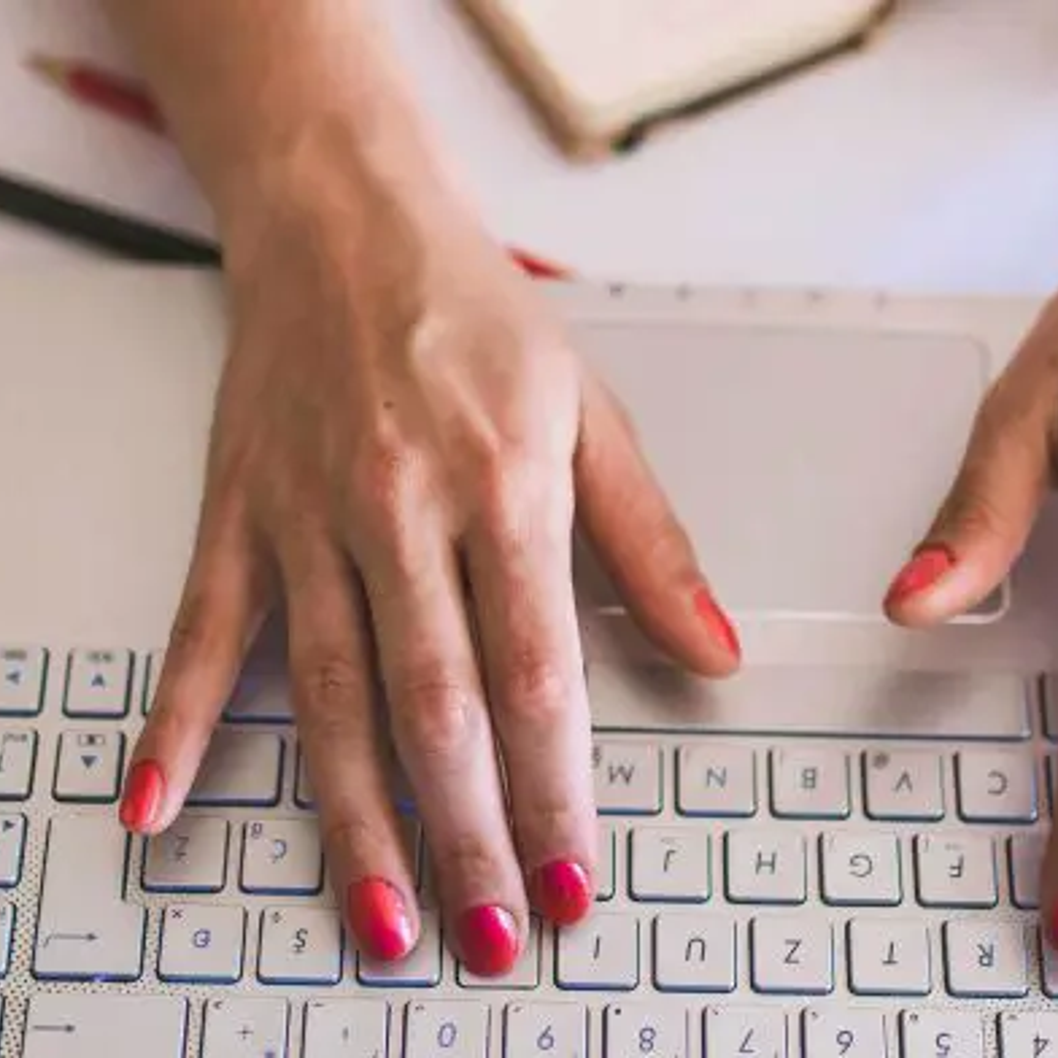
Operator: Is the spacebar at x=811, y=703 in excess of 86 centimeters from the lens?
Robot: Nope.
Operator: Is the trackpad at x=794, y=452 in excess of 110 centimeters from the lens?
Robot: Nope.
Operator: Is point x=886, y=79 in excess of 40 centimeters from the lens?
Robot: Yep.
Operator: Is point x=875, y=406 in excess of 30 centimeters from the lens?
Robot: Yep.
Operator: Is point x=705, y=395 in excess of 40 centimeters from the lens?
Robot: Yep.
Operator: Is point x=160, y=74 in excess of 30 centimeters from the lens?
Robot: Yep.
